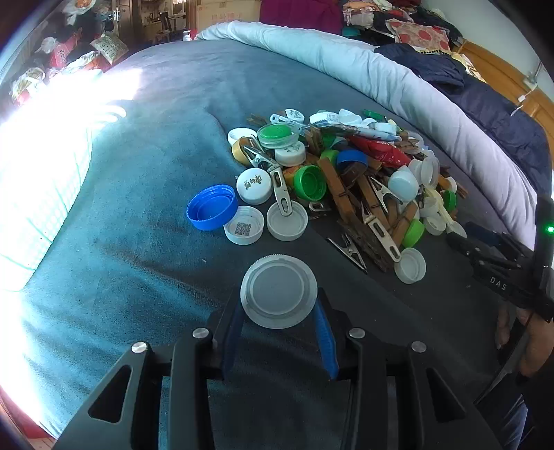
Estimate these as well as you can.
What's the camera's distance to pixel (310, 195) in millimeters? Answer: 158 millimetres
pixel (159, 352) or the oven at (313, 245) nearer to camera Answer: There isn't an oven in this view.
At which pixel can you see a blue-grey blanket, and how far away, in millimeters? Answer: (139, 277), 123 millimetres
